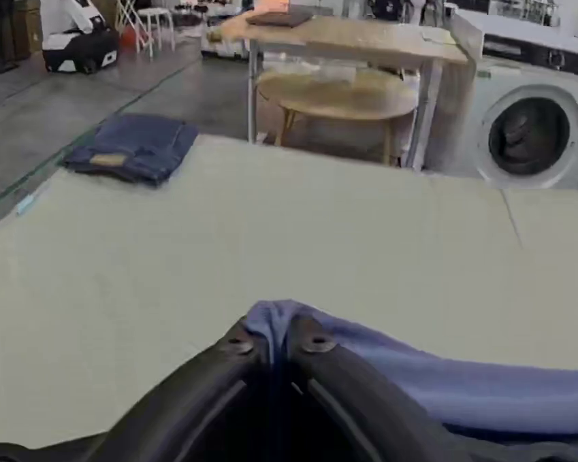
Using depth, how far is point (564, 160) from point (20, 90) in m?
3.88 m

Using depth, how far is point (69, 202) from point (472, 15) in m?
1.67 m

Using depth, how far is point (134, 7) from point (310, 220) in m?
4.40 m

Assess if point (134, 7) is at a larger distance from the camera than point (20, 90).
yep

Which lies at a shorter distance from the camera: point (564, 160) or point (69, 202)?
point (69, 202)

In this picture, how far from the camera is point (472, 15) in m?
1.39 m

